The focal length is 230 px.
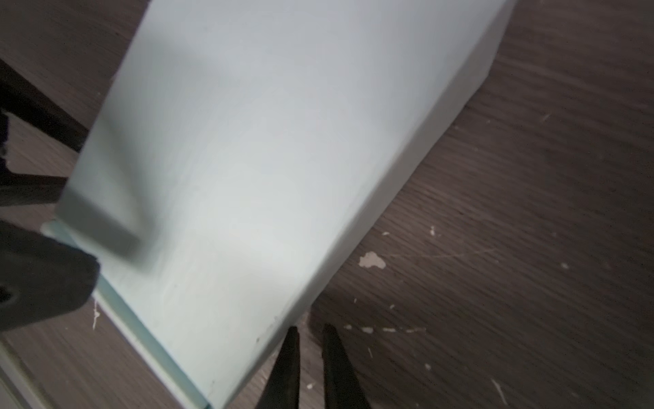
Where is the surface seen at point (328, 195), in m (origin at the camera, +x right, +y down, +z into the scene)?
(0.004, -0.003, 0.064)

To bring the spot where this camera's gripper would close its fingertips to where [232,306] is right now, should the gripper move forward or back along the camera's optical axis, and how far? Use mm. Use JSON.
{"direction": "back", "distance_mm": 24}

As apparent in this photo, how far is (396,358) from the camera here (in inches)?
3.78

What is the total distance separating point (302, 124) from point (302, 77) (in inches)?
0.52

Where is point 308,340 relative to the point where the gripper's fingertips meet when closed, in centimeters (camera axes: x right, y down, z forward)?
(-0.3, 0.8, 1.2)

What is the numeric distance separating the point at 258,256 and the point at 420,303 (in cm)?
6.9

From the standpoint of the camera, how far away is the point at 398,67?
0.198 feet

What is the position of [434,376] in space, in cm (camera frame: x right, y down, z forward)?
(4.8, 6.4, 9.2)

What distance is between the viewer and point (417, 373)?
0.094 meters

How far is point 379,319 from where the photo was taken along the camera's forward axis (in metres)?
0.098

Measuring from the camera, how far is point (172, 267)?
0.259ft

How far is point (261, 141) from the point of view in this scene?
0.234ft

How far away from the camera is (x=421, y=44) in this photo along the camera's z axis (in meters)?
0.059

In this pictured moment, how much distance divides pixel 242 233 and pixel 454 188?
3.24 inches

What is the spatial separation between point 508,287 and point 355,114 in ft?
0.276

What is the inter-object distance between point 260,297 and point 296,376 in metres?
0.030

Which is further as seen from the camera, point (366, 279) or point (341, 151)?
point (366, 279)

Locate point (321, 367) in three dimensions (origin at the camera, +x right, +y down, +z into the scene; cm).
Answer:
(0.3, 6.9, 10.5)

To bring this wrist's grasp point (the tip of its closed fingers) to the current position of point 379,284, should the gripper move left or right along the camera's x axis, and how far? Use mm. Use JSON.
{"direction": "right", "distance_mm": 27}

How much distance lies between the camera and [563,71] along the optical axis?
0.082 metres

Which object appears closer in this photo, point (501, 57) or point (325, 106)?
point (325, 106)

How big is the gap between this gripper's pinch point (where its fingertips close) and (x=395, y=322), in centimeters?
3.4

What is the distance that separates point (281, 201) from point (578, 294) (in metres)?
0.107

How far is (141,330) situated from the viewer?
81 millimetres
